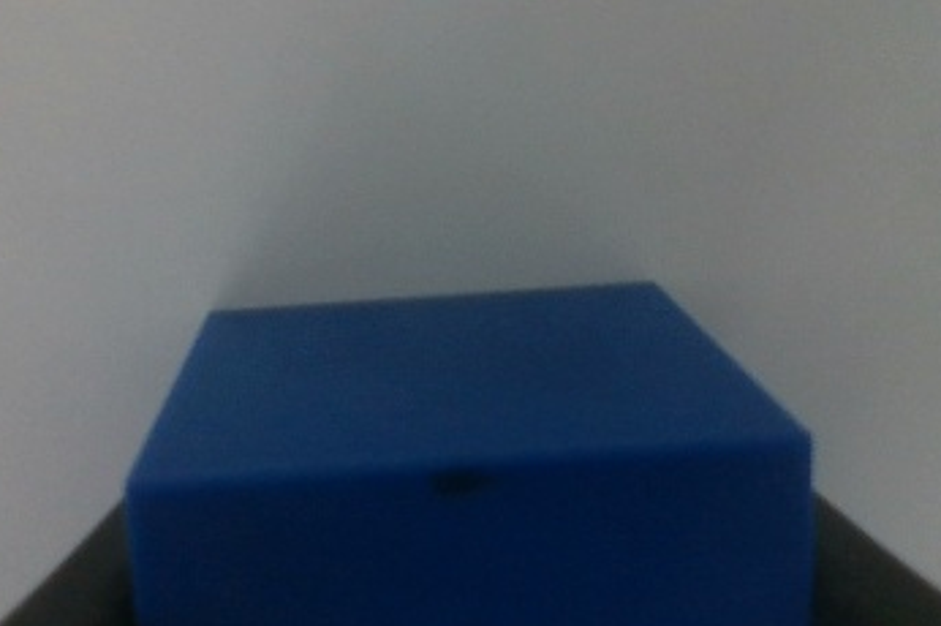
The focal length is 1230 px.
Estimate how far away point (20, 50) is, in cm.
12.8
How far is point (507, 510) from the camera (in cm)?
9.4
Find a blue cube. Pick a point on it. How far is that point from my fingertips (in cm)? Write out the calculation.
Where the fingertips would meet: pixel (477, 590), depth ≈ 11.9 cm
Blue cube: pixel (471, 488), depth ≈ 9.4 cm
Ahead = object depth − fingertip depth = 9.4 − 11.9 = -2.5 cm
Right of the fingertips ≈ -0.1 cm
Down from the fingertips ≈ -1.4 cm
Total distance = √(ahead² + right² + down²) = √((-2.5)² + (-0.1)² + (-1.4)²) = 2.9 cm
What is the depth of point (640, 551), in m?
0.10
